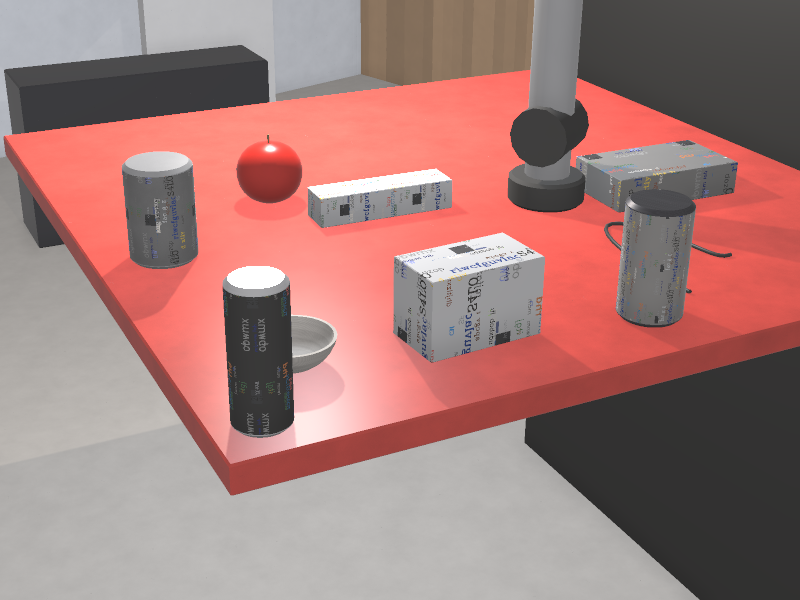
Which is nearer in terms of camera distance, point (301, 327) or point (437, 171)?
point (301, 327)

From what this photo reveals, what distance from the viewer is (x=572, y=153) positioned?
5.488 ft

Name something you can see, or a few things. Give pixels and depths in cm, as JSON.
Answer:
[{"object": "box", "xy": [379, 197], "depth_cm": 143.1}]

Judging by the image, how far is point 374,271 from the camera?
130.5 cm

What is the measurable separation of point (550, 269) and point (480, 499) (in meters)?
1.019

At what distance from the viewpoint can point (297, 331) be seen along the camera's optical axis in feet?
3.738

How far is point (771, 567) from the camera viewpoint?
5.967ft

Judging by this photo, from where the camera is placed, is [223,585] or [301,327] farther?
[223,585]

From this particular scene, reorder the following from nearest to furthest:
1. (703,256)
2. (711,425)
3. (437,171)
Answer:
(703,256) → (437,171) → (711,425)

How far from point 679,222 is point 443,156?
0.567 metres

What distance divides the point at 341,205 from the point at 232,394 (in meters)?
0.469

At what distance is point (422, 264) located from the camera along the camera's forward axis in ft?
3.675

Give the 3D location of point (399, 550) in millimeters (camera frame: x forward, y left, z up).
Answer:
(2109, 1, -433)

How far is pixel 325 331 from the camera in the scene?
1.126m

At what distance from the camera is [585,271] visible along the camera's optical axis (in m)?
1.310

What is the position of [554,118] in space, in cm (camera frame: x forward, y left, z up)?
(141.9, -18.0, 21.1)

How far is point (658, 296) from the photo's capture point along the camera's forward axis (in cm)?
117.0

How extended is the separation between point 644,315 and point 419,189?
37.3 cm
